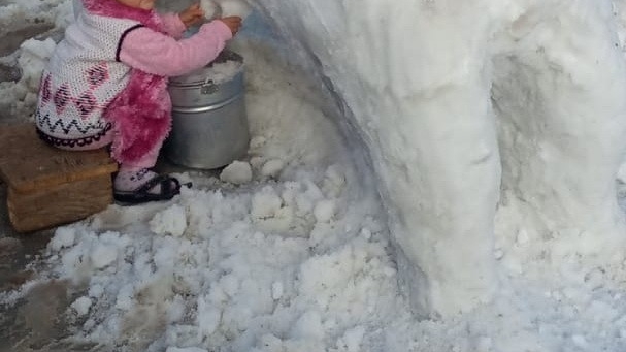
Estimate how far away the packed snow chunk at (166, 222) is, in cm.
327.9
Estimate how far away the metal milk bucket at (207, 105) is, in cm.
361.5
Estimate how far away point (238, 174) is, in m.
3.59
